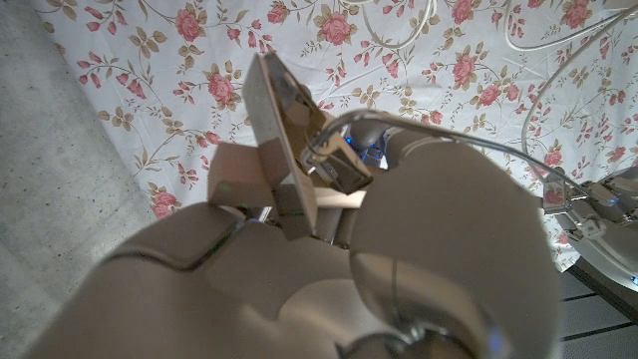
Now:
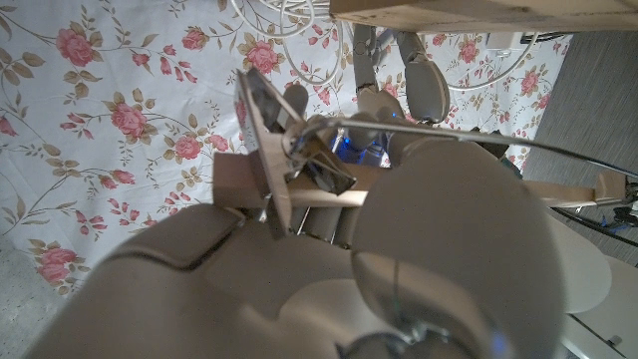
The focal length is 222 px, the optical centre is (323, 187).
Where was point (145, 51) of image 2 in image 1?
[237, 26]
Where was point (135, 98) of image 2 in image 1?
[226, 69]
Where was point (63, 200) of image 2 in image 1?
[170, 154]
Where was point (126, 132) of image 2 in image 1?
[217, 99]
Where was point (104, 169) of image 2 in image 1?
[200, 130]
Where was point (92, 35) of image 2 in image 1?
[200, 14]
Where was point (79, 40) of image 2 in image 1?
[190, 18]
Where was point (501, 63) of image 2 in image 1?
[624, 27]
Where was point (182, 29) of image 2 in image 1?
[268, 4]
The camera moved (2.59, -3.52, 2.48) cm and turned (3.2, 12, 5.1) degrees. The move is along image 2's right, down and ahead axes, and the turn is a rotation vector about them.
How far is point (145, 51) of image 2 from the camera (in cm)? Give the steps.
In image 1: (237, 26)
Lens distortion: small, but non-square pixels can throw off triangulation
Estimated depth ≈ 40.2 cm
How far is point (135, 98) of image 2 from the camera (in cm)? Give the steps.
In image 1: (226, 69)
Lens distortion: small, but non-square pixels can throw off triangulation
Estimated depth ≈ 42.5 cm
